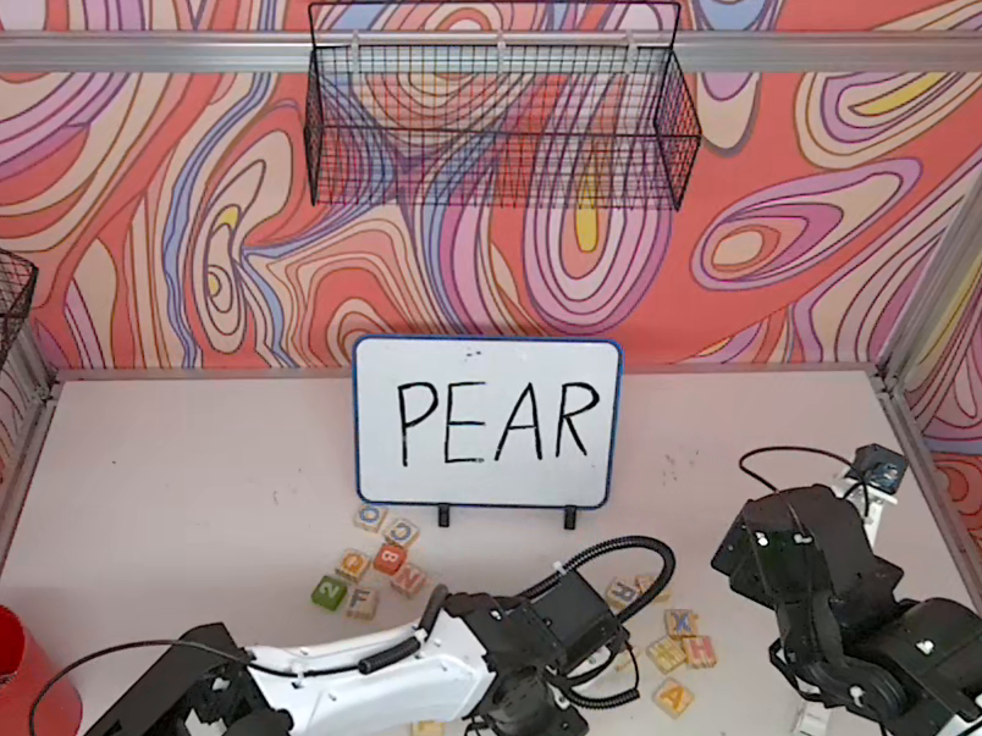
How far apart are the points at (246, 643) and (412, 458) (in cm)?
55.2
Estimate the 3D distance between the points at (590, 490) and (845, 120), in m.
0.500
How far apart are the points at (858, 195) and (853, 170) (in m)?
0.037
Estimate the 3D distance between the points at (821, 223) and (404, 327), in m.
0.539
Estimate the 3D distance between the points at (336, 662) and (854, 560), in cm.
32.6
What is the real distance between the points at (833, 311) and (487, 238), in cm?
48.4
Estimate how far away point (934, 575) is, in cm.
104.0
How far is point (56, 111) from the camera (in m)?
0.974
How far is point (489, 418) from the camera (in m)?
1.010
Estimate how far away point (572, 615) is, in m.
0.693
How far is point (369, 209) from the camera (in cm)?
108.7
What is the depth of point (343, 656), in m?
0.544
